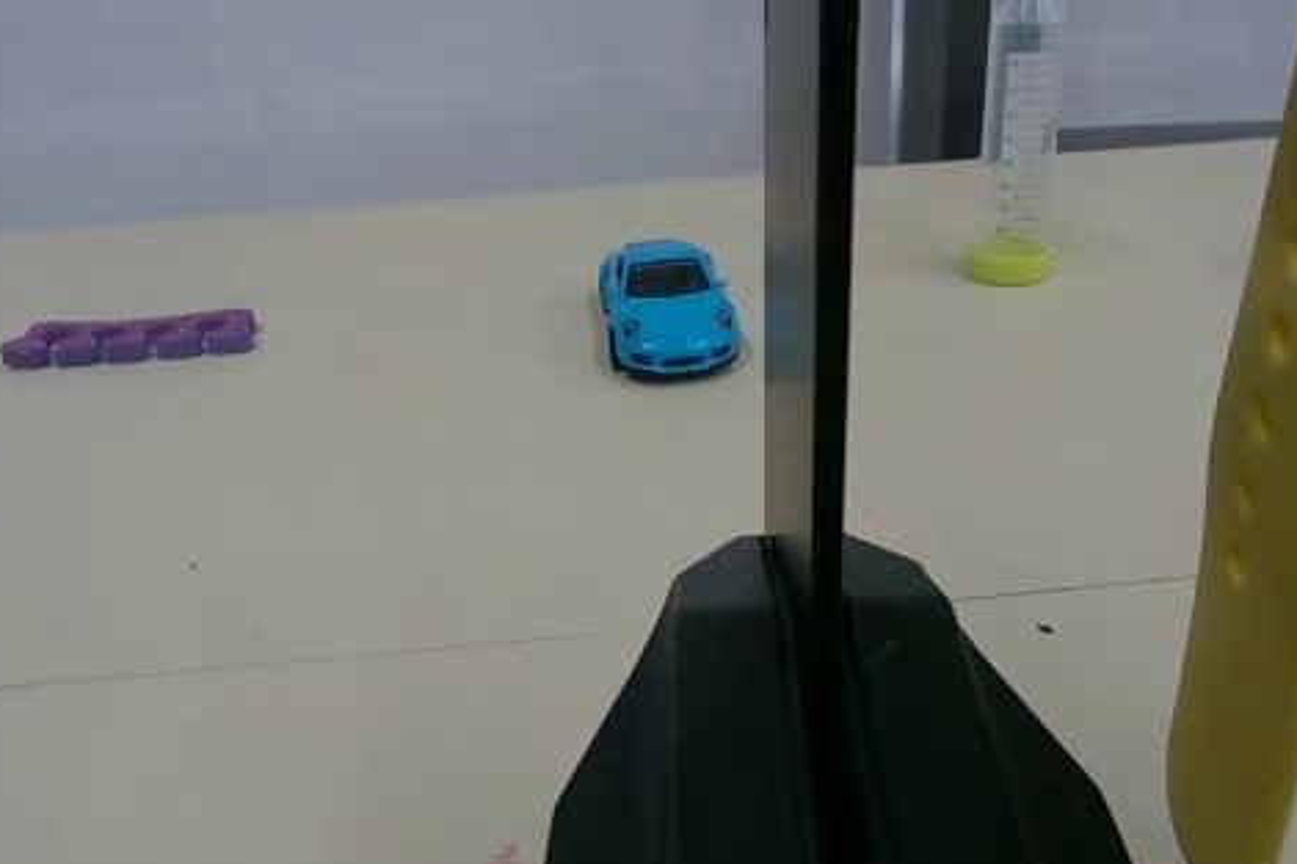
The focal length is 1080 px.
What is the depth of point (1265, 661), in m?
0.084
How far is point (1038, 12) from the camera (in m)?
0.413
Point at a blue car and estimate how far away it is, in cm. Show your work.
Position in the image: (663, 296)
Opposite edges: (608, 316), (731, 298)
Size in the image = sqrt((731 - 608)^2 + (316 - 298)^2) = 124 px
Physical size ≈ 4.4 cm
Depth = focal length * physical size / size in the image = 1080 * 4.4 / 124 = 38.3 cm
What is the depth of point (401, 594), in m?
0.273
